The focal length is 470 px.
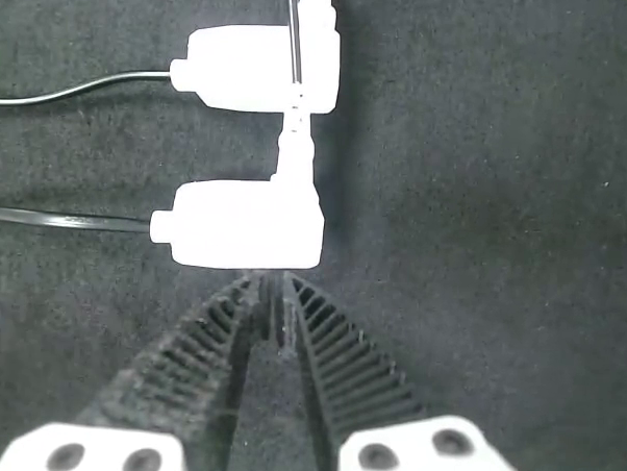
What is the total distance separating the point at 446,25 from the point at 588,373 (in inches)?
5.64

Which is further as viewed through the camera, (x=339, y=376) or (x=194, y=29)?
(x=194, y=29)

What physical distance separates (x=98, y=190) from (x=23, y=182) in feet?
0.095

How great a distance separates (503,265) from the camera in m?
0.183

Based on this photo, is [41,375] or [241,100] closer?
[241,100]

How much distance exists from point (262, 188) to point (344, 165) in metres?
0.037

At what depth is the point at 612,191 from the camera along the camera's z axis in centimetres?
18.0

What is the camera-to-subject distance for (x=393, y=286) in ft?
0.602

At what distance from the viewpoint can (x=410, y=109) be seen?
0.177 metres

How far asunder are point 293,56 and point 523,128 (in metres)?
0.091

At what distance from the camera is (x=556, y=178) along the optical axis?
0.180m

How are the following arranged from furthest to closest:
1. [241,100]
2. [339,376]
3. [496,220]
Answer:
1. [496,220]
2. [241,100]
3. [339,376]

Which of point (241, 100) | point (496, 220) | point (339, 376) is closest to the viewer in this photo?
point (339, 376)

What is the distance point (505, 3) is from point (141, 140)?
5.66 inches

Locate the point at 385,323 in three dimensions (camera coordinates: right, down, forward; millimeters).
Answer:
(28, 34, 185)

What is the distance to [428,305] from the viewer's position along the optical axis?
0.184 meters

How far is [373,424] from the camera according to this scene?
8.8 cm

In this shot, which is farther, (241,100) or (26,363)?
(26,363)

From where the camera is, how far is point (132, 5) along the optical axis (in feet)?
0.564

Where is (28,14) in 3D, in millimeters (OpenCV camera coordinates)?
(-106, -82, 172)

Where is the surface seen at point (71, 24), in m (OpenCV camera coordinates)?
(-0.090, -0.078, 0.173)

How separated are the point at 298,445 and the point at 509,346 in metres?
0.091

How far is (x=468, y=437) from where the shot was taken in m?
0.081
